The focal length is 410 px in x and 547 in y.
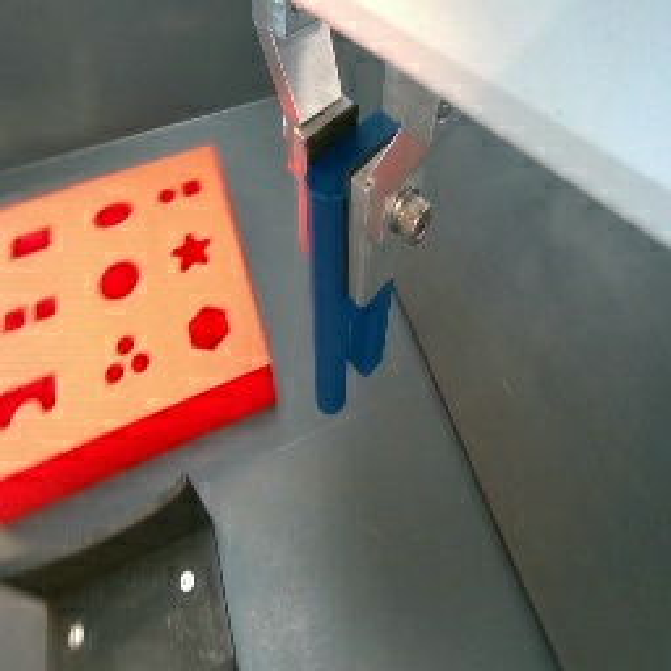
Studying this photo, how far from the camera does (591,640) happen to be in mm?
261

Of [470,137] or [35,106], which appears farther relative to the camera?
[35,106]

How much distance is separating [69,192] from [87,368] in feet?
0.575

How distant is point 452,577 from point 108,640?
0.246 m

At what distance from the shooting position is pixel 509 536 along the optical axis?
0.999 ft

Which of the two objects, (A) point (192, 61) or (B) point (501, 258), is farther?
(A) point (192, 61)

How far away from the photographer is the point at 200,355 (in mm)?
329

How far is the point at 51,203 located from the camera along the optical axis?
1.339 ft

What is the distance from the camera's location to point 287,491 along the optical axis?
13.07 inches

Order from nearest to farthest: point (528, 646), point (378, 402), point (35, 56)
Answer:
point (528, 646), point (378, 402), point (35, 56)

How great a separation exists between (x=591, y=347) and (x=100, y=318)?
0.381m

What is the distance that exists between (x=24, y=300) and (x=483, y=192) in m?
0.407

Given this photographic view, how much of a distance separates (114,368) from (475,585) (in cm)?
30.5

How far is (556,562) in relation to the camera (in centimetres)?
28.0

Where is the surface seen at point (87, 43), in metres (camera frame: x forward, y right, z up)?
(0.468, -0.277, 0.254)

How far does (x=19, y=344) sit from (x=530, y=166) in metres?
0.432

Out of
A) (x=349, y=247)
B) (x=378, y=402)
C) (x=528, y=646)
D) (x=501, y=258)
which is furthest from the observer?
(x=378, y=402)

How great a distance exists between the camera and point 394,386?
375 millimetres

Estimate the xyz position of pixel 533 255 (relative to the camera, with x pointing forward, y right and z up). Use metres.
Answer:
(0.318, 0.161, 0.047)

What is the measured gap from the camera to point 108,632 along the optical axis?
28.1cm

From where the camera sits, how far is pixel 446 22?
7.2cm

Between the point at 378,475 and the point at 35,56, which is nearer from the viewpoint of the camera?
the point at 378,475

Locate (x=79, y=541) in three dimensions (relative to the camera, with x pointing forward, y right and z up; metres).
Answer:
(0.259, -0.158, -0.099)
